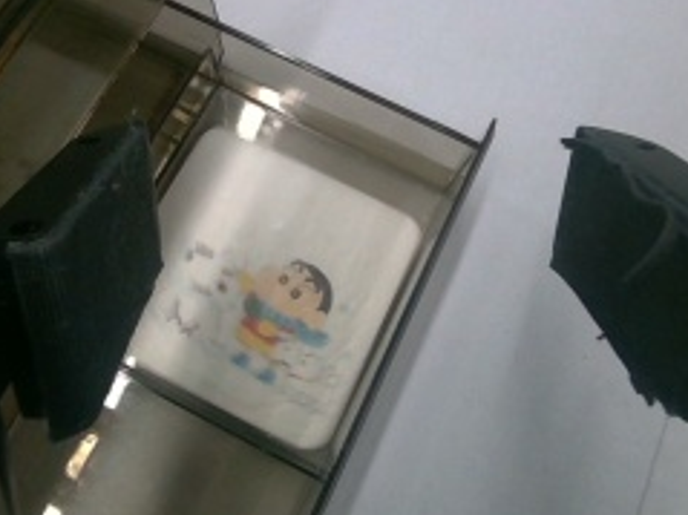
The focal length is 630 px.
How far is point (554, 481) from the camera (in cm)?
13.4
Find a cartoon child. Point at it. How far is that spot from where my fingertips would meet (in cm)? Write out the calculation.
Where the fingertips would meet: pixel (344, 197), depth ≈ 10.8 cm
Cartoon child: pixel (289, 300), depth ≈ 13.8 cm
Ahead = object depth - fingertip depth = 13.8 - 10.8 = 3.0 cm
Right of the fingertips ≈ -1.1 cm
Down from the fingertips ≈ 2.1 cm
Straight-line distance = √(ahead² + right² + down²) = √(3.0² + (-1.1)² + 2.1²) = 3.8 cm
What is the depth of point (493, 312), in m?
0.145
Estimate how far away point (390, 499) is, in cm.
13.3
